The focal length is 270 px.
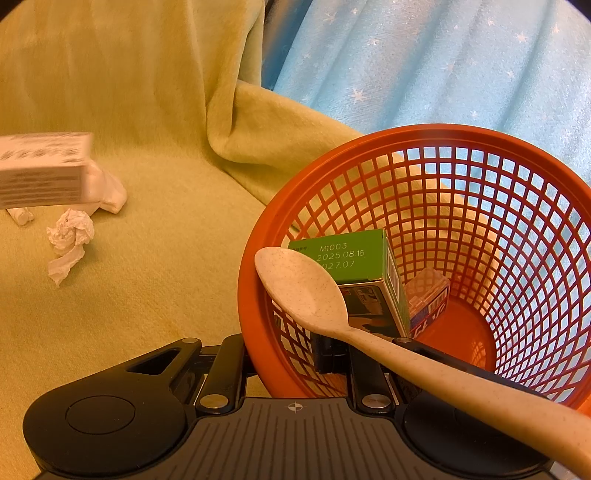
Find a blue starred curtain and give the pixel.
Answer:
[425,63]

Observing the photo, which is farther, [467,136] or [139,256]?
[139,256]

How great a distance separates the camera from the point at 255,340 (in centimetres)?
8.9

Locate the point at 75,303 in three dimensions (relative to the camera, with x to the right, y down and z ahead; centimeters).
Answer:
(-21.5, 4.2, 18.9)

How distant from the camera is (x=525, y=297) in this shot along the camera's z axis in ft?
0.50

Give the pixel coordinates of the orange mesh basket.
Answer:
(480, 155)

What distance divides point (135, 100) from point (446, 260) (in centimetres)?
53.7

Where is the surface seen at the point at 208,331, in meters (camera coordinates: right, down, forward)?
(-0.090, 0.069, 0.243)

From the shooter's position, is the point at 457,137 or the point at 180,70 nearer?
the point at 457,137

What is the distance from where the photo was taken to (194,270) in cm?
29.4

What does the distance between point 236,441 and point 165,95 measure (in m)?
0.56

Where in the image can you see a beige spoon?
(307, 292)

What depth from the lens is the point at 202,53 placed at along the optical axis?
39.4 centimetres

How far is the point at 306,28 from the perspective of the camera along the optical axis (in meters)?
0.48

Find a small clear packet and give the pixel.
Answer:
[429, 295]

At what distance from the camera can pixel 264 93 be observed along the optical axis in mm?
457

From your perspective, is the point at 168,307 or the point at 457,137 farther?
the point at 168,307

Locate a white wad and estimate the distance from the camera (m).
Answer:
(107, 188), 0.278 m

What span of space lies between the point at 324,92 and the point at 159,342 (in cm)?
59.1

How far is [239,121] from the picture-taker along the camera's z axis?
1.642ft

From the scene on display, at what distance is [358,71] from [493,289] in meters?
0.52

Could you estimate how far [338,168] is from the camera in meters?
0.16

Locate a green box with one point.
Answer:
(351, 259)
